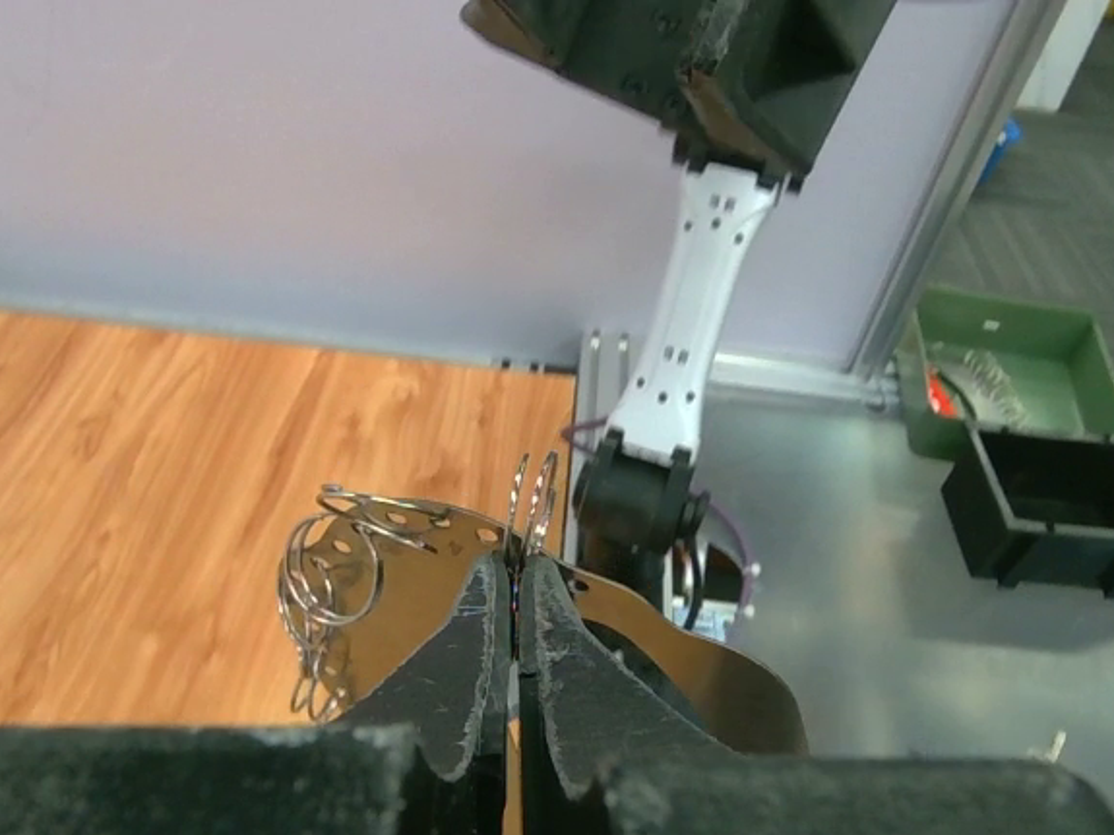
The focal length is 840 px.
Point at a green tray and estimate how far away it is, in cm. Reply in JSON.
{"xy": [1018, 353], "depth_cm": 89.3}
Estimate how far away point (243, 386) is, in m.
0.801
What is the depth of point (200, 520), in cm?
69.1
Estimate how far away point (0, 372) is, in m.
0.791
